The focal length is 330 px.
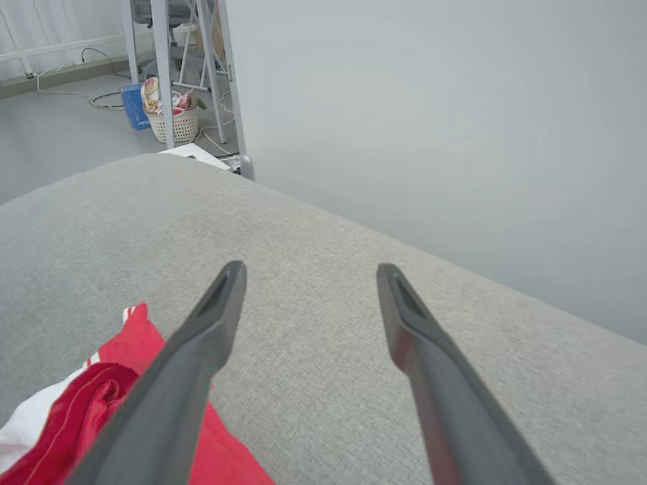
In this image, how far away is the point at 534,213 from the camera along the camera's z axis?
486mm

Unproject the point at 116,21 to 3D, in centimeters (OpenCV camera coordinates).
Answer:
(-169.0, -181.4, 253.3)

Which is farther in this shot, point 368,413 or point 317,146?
point 317,146

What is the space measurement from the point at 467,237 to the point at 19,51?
10.850ft

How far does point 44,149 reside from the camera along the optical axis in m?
1.62

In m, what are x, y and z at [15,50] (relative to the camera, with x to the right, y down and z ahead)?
(-2.276, -1.424, 2.188)

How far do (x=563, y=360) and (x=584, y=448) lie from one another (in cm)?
7.8

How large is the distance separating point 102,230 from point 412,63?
48.8cm

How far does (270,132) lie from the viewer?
0.77 m

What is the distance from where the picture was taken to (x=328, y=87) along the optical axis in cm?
60.3

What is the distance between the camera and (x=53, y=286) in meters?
0.33

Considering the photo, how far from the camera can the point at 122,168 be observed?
559 mm

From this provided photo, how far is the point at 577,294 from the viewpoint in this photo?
19.73 inches

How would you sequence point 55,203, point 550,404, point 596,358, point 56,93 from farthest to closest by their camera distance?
point 56,93, point 55,203, point 596,358, point 550,404

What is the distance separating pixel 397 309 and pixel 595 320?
0.57 meters

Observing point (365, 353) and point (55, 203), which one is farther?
point (55, 203)

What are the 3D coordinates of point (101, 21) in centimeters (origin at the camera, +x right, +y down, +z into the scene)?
(-180.5, -180.8, 250.0)

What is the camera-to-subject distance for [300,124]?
27.26 inches

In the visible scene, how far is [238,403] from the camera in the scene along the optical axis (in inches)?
9.50

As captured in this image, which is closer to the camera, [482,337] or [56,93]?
[482,337]

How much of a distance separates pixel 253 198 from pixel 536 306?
36.9 centimetres

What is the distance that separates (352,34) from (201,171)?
13.02 inches

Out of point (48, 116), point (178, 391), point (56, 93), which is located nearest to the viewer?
point (178, 391)
